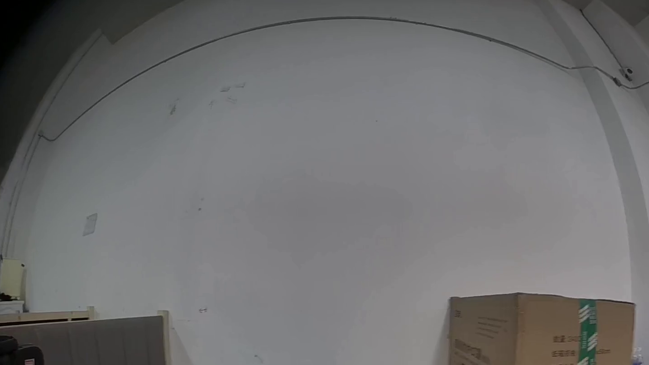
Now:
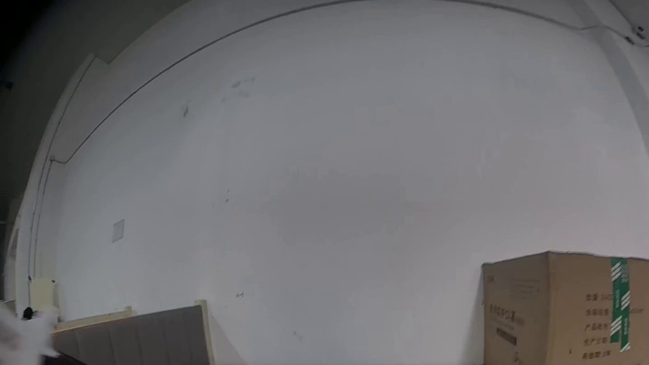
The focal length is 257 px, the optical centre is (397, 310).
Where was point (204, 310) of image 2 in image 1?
[165, 322]
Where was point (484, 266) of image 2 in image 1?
[452, 299]
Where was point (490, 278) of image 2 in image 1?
[457, 313]
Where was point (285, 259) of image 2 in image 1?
[251, 278]
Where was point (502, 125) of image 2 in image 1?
[481, 160]
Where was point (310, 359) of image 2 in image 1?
out of view
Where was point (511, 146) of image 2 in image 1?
[488, 182]
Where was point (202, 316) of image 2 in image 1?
[163, 327]
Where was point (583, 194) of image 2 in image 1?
[555, 232]
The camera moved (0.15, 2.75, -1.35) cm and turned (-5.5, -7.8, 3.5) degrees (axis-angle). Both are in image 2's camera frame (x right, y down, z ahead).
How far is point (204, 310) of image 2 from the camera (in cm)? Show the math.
Same point in image 1: (165, 322)
Lens distortion: too large to triangulate
Depth by eye ≈ 120.5 cm
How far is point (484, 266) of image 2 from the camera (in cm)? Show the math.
Same point in image 1: (452, 299)
Lens distortion: small
Without the rotation = (452, 299) rotated by (5.5, 7.8, -3.5) degrees = (489, 269)
Shift in x = 489 − 484 = 5 px, too small to triangulate
Depth by eye ≈ 116.7 cm
